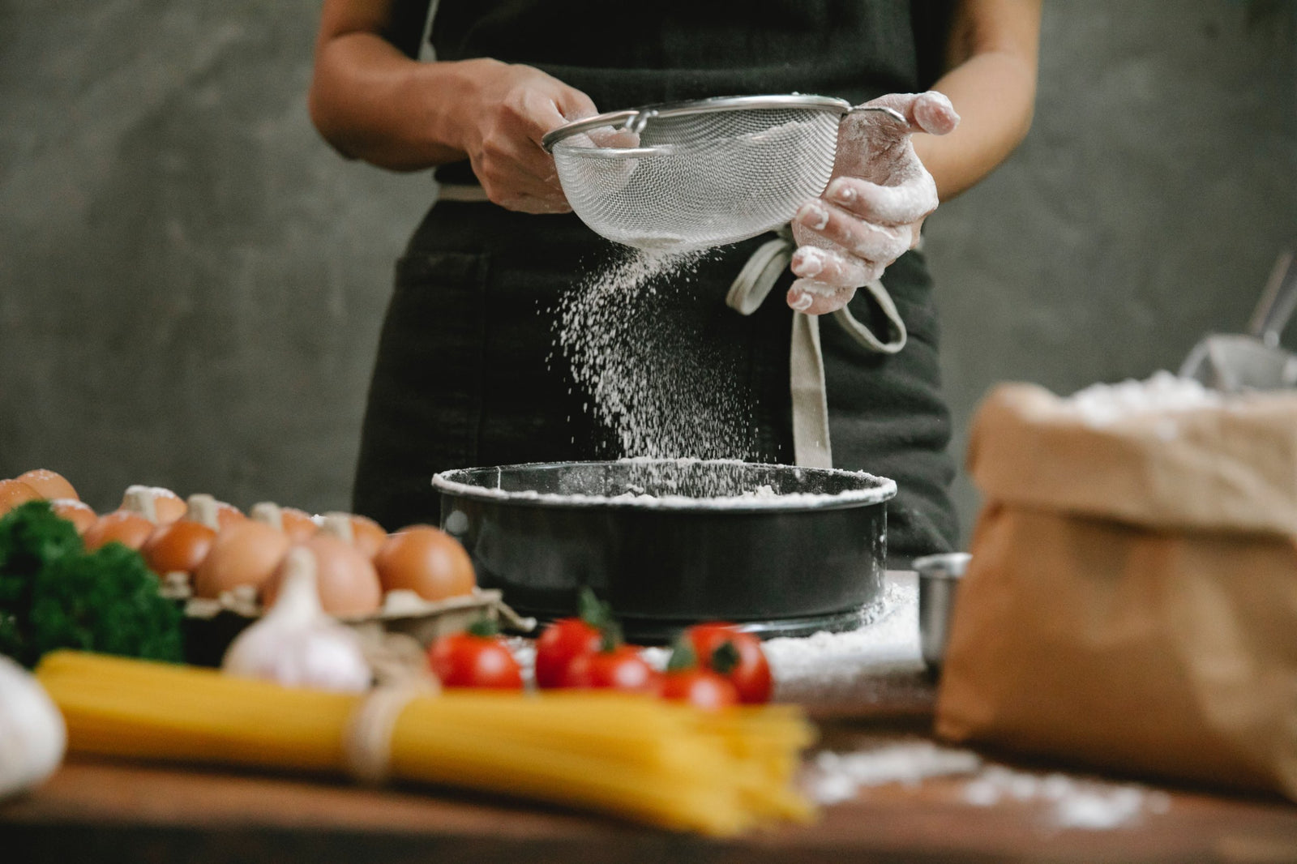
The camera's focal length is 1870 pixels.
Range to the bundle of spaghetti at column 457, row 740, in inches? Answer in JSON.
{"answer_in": 26.2}
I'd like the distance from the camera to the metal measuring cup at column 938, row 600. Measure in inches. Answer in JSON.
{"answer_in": 32.1}
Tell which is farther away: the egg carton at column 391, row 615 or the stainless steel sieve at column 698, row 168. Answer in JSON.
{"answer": "stainless steel sieve"}
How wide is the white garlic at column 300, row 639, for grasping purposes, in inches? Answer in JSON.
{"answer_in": 1.8}
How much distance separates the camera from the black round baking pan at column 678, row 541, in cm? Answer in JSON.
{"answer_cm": 87.4}
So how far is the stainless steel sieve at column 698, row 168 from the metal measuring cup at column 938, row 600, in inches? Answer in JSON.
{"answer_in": 12.1}
